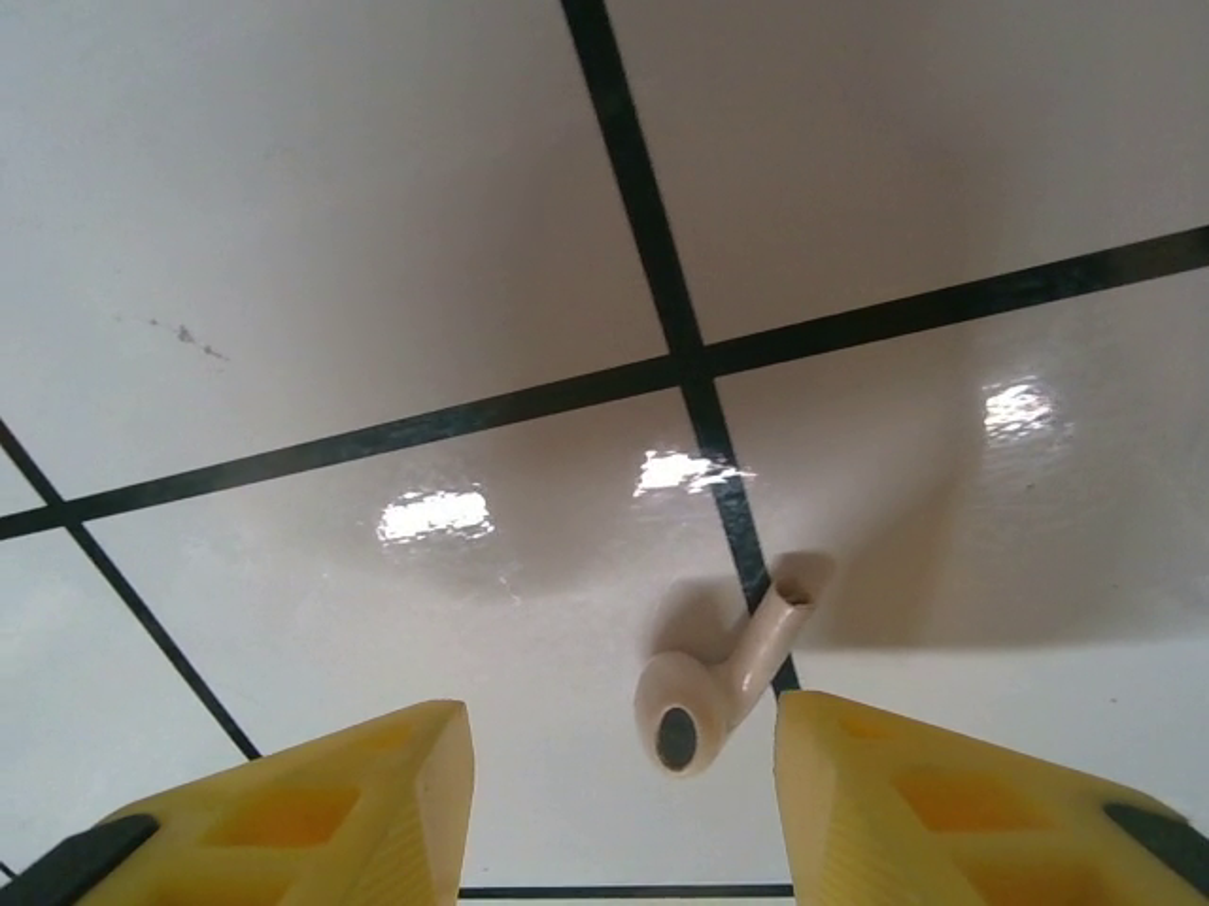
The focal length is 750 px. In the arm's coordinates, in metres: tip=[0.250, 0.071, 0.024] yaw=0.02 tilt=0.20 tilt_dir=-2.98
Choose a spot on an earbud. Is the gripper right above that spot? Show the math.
Earbud: pixel (690, 703)
Where the gripper would land: (635, 671)
Offset right in the picture: about 0.008 m
Offset up in the picture: about 0.001 m
Picture right, in the arm's axes = (cos(yaw), sin(yaw)) = (cos(0.02), sin(0.02)) = (1.000, 0.020)
Picture up, in the arm's axes = (-sin(yaw), cos(yaw)) = (-0.020, 1.000)
Move = offset right * picture right + offset up * picture up = 0.008 * (1.000, 0.020) + 0.001 * (-0.020, 1.000) = (0.008, 0.001) m
Target = tip + move = (0.250, 0.071) + (0.008, 0.001) = (0.258, 0.072) m
Length of the move = sqrt(0.008^2 + 0.001^2) = 0.008 m
Lined up (within 0.02 m)? 0.008 < 0.02, so yes
